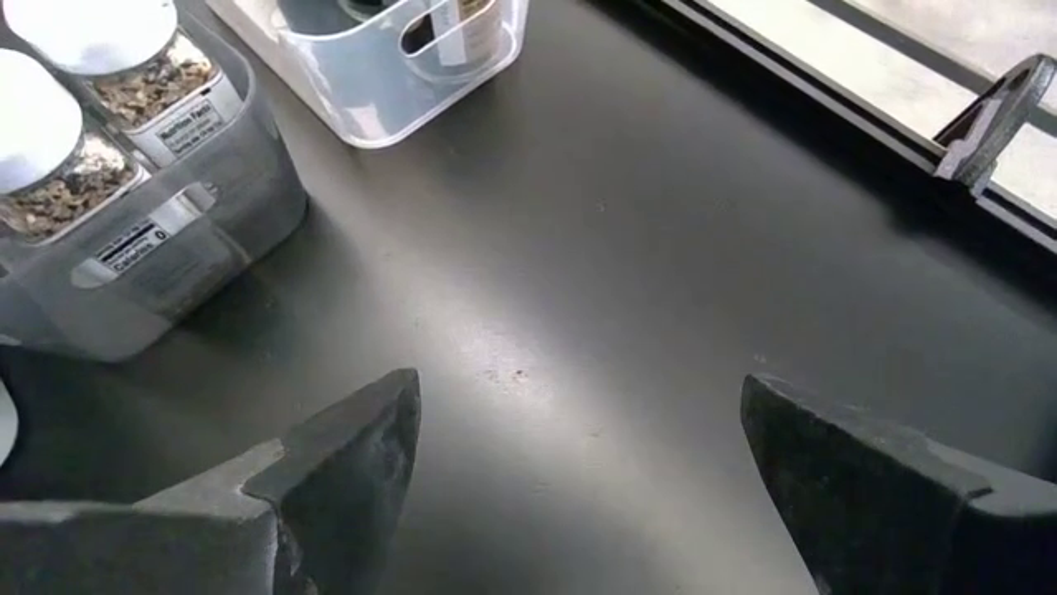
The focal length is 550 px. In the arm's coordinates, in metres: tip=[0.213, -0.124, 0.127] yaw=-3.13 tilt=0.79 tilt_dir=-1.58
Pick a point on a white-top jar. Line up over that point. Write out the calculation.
White-top jar: at (116, 42)
Going straight down, the gripper lands at: (553, 479)
Error right in the picture ≈ -0.146 m
Error up in the picture ≈ 0.120 m
Picture right, in the arm's axes = (cos(yaw), sin(yaw)) = (cos(-3.13), sin(-3.13)) = (-1.000, -0.012)
Picture up, in the arm's axes = (-sin(yaw), cos(yaw)) = (0.012, -1.000)
Move = error right × picture right + error up × picture up = -0.146 × (-1.000, -0.012) + 0.120 × (0.012, -1.000) = (0.147, -0.118) m
New position = tip + move = (0.213, -0.124) + (0.147, -0.118) = (0.360, -0.242) m
Length of the move = √(0.147² + (-0.118)²) = 0.189 m
Lined up already (within 0.02 m)? 0.189 ≥ 0.02, so no
